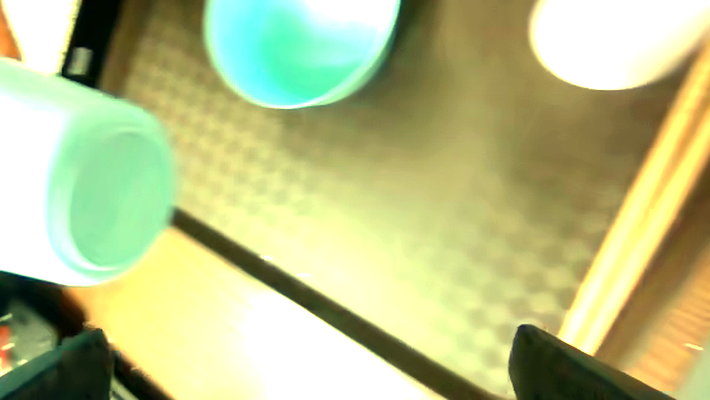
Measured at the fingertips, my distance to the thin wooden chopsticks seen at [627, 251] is 210 millimetres.
